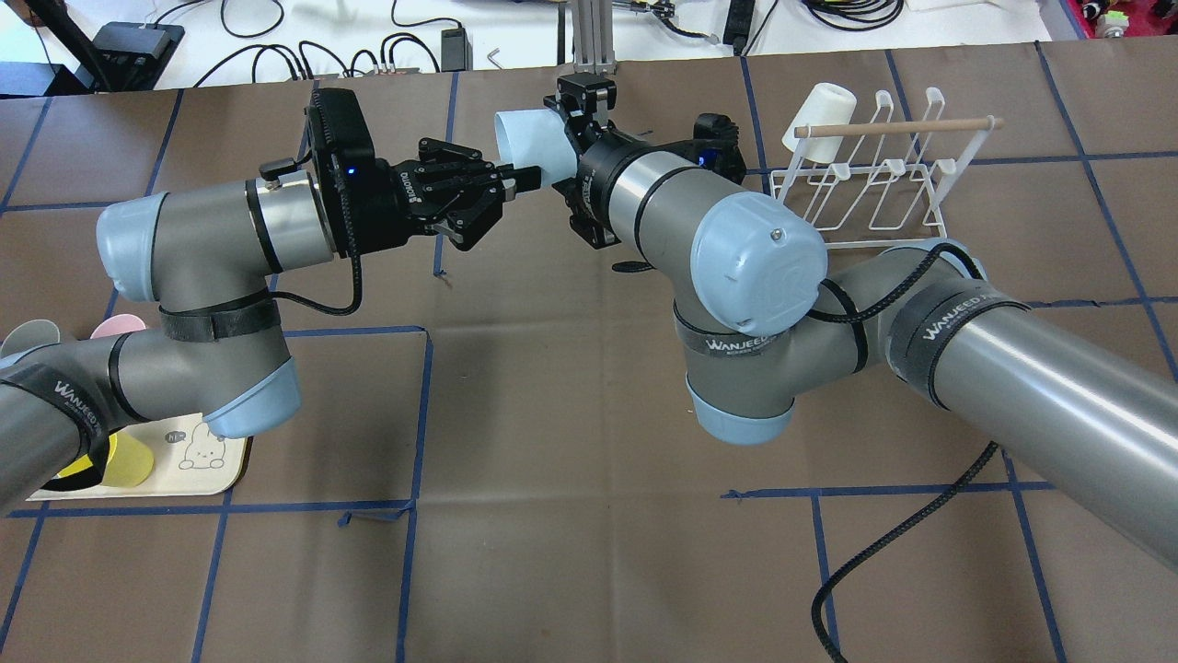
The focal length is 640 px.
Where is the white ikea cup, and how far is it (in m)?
(827, 104), 0.819 m
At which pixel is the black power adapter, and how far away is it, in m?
(456, 49), 1.209 m
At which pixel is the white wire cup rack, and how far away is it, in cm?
(891, 184), 94.9 cm
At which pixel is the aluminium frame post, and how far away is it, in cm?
(594, 53), 103.4 cm
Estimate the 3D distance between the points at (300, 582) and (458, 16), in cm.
104.5
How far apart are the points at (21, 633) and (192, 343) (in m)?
0.577
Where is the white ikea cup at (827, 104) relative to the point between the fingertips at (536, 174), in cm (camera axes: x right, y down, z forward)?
35.1, -14.7, 23.7
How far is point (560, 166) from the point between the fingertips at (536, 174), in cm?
2.4
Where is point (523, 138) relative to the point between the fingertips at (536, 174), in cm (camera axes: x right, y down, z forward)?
-1.0, -2.7, -1.7
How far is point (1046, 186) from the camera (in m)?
0.939
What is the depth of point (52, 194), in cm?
103.9
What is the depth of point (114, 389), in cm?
49.1
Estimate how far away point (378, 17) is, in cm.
127.5
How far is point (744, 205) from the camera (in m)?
0.373
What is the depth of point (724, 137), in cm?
50.3
